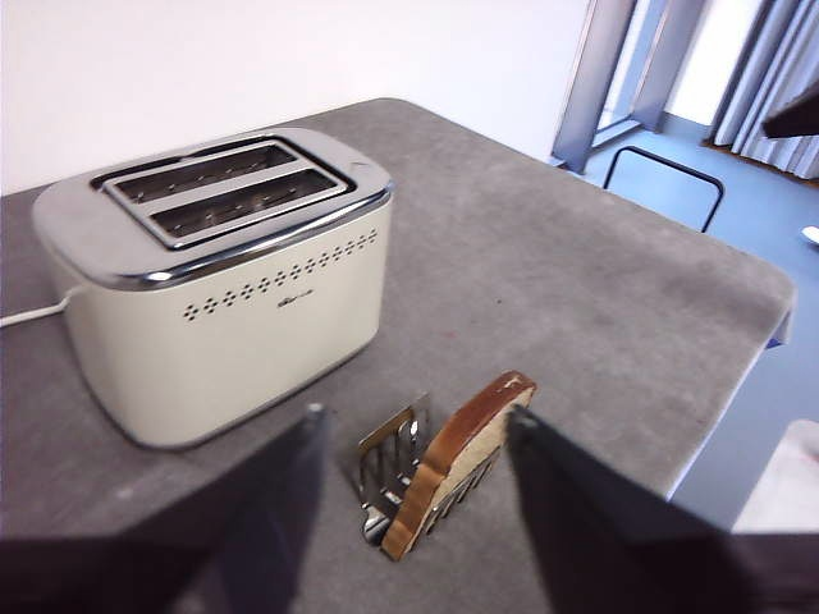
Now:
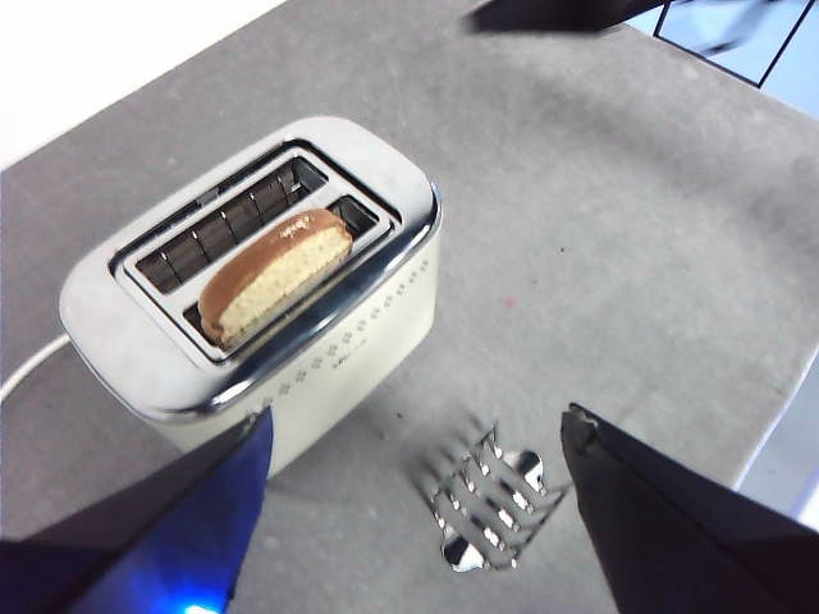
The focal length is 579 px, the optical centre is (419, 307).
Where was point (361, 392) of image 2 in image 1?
[299, 372]
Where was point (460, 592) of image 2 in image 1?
[378, 573]
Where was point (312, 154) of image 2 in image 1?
[286, 145]
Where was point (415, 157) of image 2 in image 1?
hidden
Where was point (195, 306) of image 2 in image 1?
[162, 213]
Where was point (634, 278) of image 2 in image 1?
[563, 326]
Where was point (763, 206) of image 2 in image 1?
[674, 289]
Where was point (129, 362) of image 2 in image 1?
[87, 241]
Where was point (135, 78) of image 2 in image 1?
[132, 148]
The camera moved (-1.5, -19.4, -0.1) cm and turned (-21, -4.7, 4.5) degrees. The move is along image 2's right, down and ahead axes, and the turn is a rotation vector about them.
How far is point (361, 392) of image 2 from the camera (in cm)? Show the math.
In image 1: (299, 372)
Lens distortion: small
With the camera's turn undone = (299, 372) rotated by (21, 4.7, -4.5) degrees = (343, 165)
Disparity in y = 165 - 392 = -227 px
Pixels from centre = 165 - 307 = -142 px
Depth = (focal length * move down - pixels from centre * move ahead) / disparity = (579 * (-19.4) - (-142) * (-0.1)) / (-227) = (-11232.6 - 14.2) / (-227) = -11246.8 / (-227) = 49.5 cm
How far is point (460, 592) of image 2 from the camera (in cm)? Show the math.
In image 1: (378, 573)
Lens distortion: small
With the camera's turn undone = (378, 573) rotated by (21, 4.7, -4.5) degrees = (439, 344)
Disparity in y = 344 - 592 = -248 px
Pixels from centre = 344 - 307 = 37 px
Depth = (focal length * move down - pixels from centre * move ahead) / disparity = (579 * (-19.4) - 37 * (-0.1)) / (-248) = (-11232.6 - (-3.7)) / (-248) = -11228.9 / (-248) = 45.3 cm
